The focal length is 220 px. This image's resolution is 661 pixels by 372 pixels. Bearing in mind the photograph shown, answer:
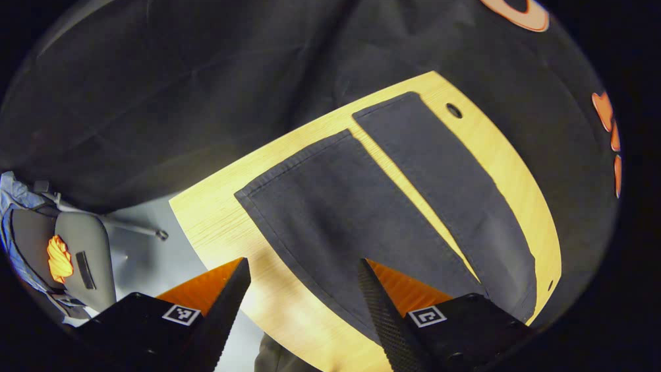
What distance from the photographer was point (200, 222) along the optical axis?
9.02 inches

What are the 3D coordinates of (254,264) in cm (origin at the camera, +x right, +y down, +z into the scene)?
(-8.9, 10.9, 22.8)

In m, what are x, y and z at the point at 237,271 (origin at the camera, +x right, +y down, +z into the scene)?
(-0.059, 0.065, 0.119)

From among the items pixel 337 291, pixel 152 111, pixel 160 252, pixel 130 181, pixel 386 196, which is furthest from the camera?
pixel 160 252

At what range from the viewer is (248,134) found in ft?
2.670

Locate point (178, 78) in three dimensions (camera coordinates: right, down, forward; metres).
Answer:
(-0.401, -0.331, 0.386)

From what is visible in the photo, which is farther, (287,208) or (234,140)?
(234,140)

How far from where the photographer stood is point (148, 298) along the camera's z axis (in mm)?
58

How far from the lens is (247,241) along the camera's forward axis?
236mm

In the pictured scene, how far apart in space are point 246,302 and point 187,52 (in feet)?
2.007

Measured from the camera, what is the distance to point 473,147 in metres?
0.406

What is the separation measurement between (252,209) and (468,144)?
18.52 inches

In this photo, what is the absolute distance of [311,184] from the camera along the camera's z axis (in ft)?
0.916

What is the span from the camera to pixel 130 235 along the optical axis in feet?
2.461

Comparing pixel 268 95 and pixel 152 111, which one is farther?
pixel 268 95

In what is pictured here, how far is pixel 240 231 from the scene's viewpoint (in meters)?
0.238

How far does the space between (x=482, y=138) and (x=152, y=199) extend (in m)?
1.451

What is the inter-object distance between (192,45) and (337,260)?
0.607 m

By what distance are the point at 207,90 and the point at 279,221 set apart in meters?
0.536

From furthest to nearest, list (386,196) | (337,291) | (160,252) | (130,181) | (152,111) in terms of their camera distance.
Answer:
(160,252)
(130,181)
(152,111)
(386,196)
(337,291)

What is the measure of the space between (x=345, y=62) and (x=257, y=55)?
36.8cm

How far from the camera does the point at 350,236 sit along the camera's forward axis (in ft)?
0.870

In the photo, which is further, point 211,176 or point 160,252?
point 160,252
